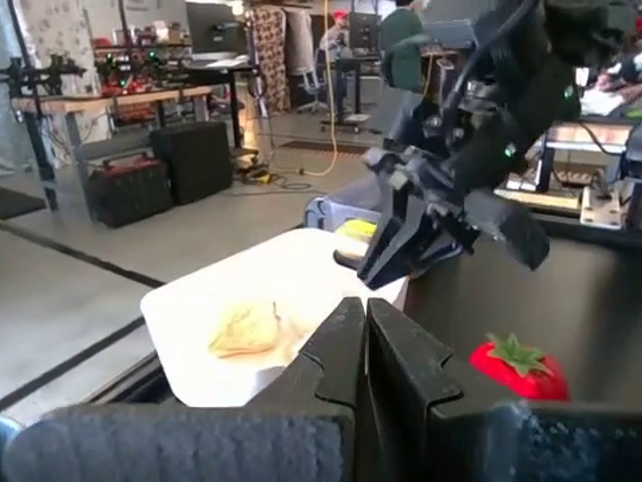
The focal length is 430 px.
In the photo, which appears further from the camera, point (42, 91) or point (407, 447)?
point (42, 91)

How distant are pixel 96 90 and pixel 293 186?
5.959 feet

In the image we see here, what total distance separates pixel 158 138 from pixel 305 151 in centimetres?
170.4

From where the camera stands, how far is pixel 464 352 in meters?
0.39

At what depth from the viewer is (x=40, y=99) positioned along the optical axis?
10.683ft

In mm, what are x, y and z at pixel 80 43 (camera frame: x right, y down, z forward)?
(-2314, -1903, 4190)

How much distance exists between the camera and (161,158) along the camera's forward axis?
348.7 centimetres

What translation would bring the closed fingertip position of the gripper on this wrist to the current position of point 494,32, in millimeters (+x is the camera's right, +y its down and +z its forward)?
(94, -147, 153)

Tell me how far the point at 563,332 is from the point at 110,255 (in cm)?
280.6

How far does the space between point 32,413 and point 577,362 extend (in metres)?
1.78

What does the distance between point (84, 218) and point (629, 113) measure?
3457mm

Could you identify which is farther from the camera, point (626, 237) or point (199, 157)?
point (199, 157)

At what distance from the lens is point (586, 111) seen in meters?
1.50

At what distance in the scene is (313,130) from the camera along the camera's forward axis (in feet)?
16.80

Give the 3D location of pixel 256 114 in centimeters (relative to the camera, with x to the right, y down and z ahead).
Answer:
(-68.7, -134.4, 462.5)

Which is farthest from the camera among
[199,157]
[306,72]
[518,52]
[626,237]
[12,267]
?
[306,72]

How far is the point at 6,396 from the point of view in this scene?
1622mm

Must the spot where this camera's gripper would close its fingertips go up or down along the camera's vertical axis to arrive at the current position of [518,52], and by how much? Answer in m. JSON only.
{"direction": "up", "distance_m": 0.141}

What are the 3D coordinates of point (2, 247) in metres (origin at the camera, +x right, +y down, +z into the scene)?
(-2.161, 0.041, 2.941)

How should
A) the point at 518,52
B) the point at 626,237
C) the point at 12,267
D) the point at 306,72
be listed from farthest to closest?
the point at 306,72 → the point at 12,267 → the point at 626,237 → the point at 518,52

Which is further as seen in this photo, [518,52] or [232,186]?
[232,186]

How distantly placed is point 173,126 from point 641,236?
351.9 centimetres

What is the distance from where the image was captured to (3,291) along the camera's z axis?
2.38 m

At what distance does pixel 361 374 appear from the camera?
0.222 ft

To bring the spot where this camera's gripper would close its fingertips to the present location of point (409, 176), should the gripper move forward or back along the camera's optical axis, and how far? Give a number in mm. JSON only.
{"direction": "forward", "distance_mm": 206}

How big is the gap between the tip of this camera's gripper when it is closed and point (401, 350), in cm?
3.5

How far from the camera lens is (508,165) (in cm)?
29.9
